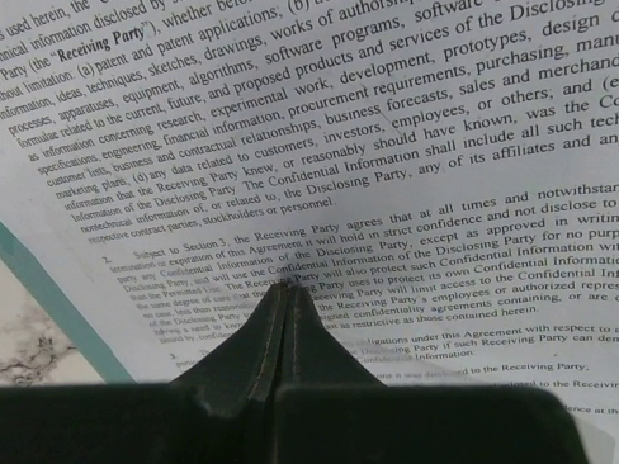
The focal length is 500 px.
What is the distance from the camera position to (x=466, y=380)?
0.532ft

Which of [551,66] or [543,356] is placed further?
[543,356]

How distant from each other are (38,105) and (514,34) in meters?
0.114

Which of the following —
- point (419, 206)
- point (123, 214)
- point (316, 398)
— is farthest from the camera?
point (123, 214)

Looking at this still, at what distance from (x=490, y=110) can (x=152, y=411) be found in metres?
0.096

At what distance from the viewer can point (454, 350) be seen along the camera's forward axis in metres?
0.155

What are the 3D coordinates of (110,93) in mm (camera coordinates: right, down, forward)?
(-48, -34, 121)

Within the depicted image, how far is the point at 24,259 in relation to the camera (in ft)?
0.546

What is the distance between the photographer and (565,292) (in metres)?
0.133

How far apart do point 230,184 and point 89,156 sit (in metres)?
0.039

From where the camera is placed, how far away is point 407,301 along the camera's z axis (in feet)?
0.476

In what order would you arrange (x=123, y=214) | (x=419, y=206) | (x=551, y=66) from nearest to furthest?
(x=551, y=66)
(x=419, y=206)
(x=123, y=214)

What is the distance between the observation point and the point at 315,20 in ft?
0.333

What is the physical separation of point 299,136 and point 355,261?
41mm

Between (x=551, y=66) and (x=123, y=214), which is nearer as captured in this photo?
(x=551, y=66)

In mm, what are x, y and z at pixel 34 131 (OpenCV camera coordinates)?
(-73, -27, 132)

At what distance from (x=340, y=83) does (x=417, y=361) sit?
0.096 metres

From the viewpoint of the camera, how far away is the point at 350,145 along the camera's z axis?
0.118m

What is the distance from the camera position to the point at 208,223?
5.57 inches

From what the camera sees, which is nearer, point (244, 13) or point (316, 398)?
point (316, 398)

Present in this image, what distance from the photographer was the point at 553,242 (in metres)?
0.124

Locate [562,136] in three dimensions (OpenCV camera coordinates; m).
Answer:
(0.055, -0.021, 0.107)
